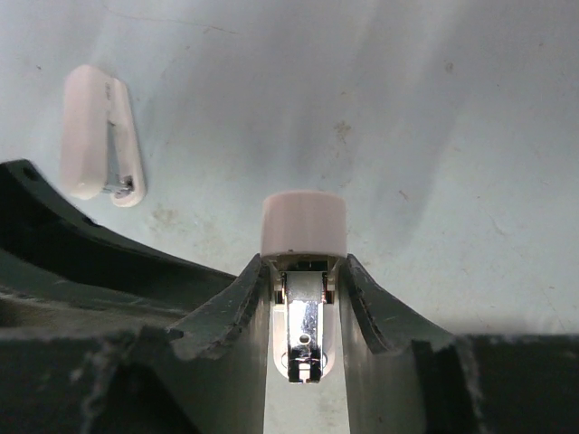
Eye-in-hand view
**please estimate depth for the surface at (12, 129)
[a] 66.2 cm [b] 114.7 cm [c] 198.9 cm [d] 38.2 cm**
d

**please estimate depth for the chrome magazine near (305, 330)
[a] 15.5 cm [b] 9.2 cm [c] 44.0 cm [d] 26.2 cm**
a

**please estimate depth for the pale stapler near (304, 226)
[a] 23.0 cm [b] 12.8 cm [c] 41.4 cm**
b

